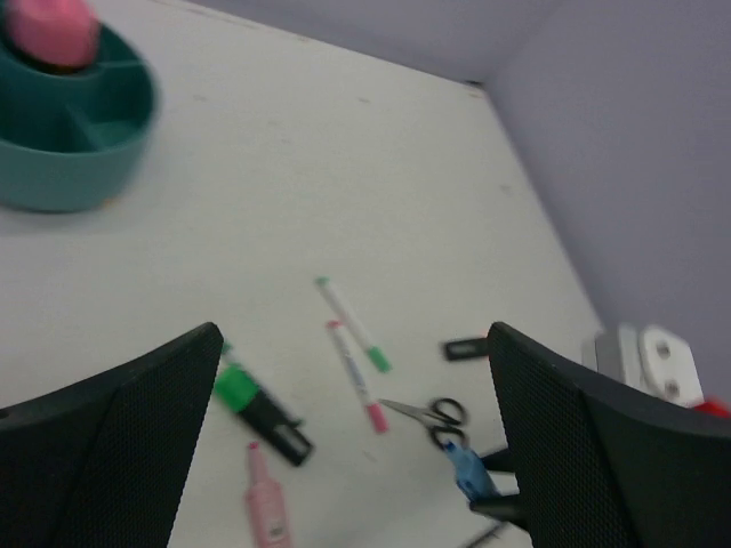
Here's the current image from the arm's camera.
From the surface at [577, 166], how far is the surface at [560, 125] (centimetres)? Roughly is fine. 9 centimetres
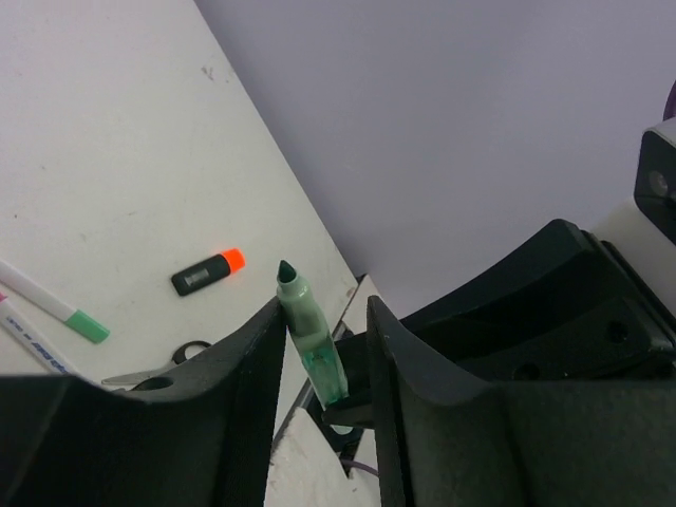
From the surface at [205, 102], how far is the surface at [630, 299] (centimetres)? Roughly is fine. 60 centimetres
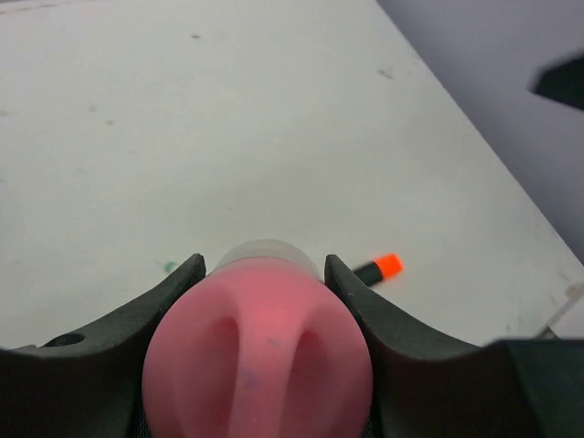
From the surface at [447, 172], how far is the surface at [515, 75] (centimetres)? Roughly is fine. 20 centimetres
